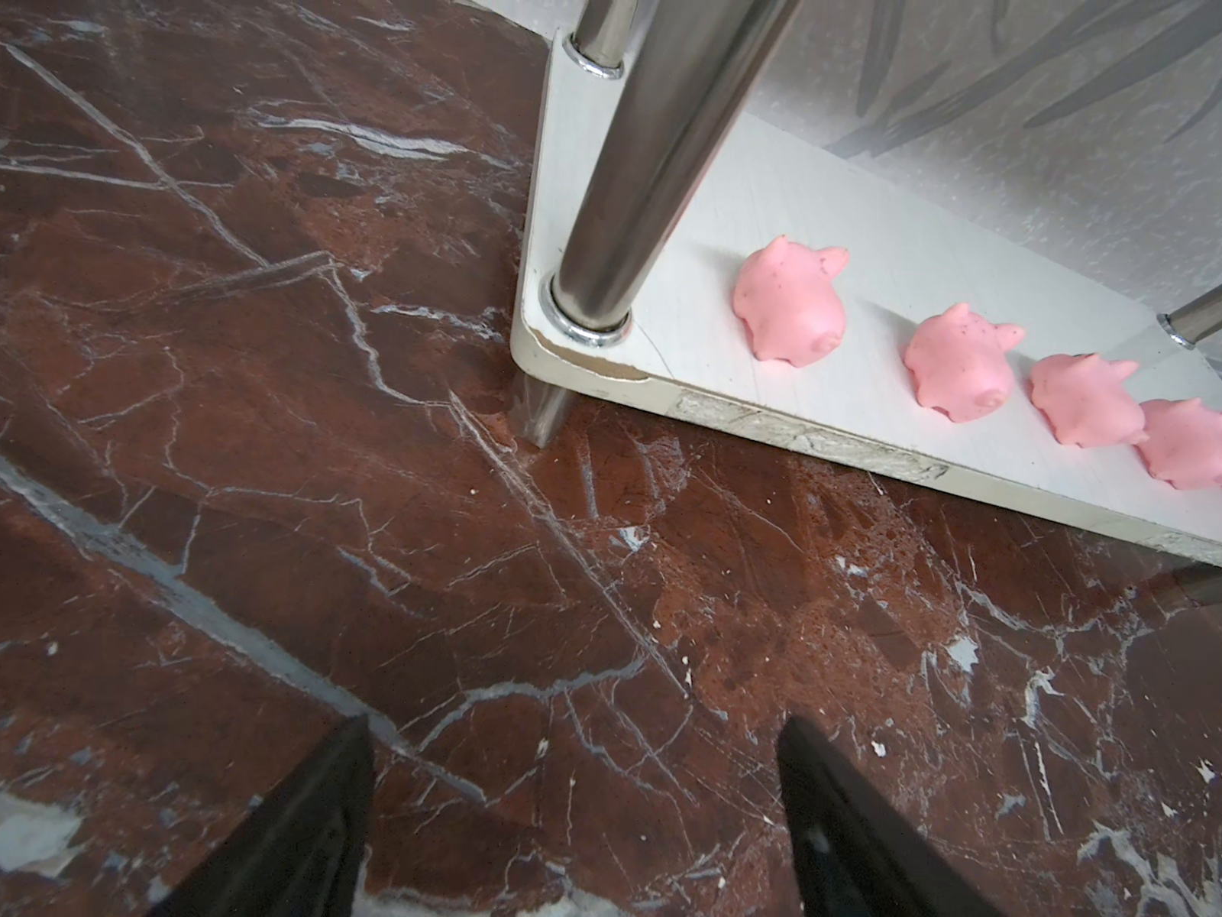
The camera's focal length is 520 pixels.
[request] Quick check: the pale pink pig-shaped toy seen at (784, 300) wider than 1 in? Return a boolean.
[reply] True
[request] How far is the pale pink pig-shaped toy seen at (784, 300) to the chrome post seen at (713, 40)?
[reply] Around 3.5 in, point to point.
